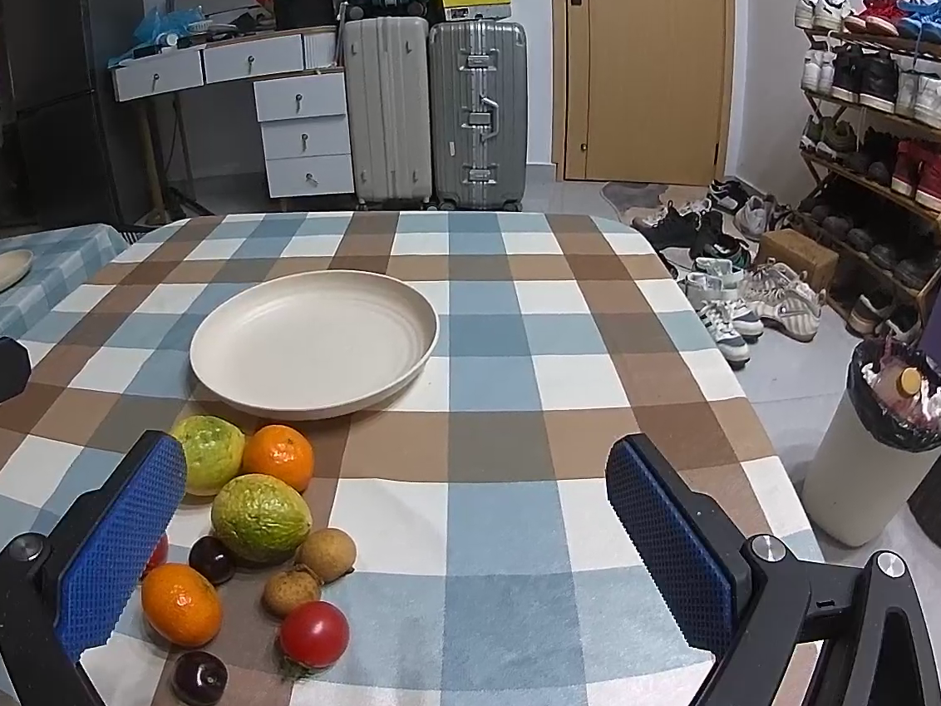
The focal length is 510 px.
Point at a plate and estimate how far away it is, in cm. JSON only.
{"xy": [319, 344], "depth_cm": 51.0}
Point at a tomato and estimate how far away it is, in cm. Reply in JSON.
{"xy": [314, 633], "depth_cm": 22.1}
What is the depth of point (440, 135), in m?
2.297
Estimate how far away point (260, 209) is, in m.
2.784
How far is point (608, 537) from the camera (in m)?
0.294
